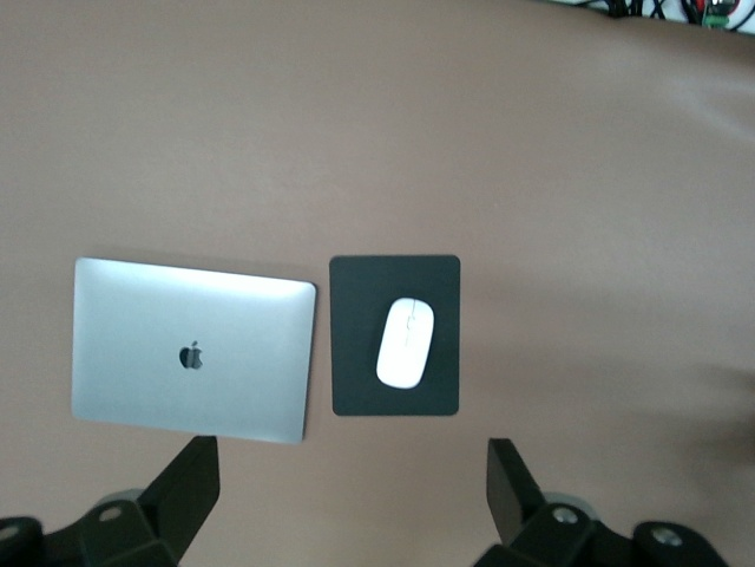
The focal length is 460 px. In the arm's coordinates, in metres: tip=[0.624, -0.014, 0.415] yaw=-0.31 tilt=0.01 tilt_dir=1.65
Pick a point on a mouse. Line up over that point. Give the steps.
Mouse: at (407, 343)
Spot straight below the gripper: (375, 312)
Error right in the image ≈ 0.039 m
Error up in the image ≈ -0.035 m
Image right, in the arm's axes = (cos(yaw), sin(yaw)) = (cos(-0.31), sin(-0.31)) = (0.952, -0.305)
Image up, in the arm's axes = (-sin(yaw), cos(yaw)) = (0.305, 0.952)
Move = error right × image right + error up × image up = 0.039 × (0.952, -0.305) + (-0.035) × (0.305, 0.952) = (0.026, -0.045) m
New position = tip + move = (0.624, -0.014) + (0.026, -0.045) = (0.650, -0.059) m
Distance to move = √(0.026² + (-0.045)²) = 0.052 m
Already lined up (within 0.02 m)? 0.052 ≥ 0.02, so no
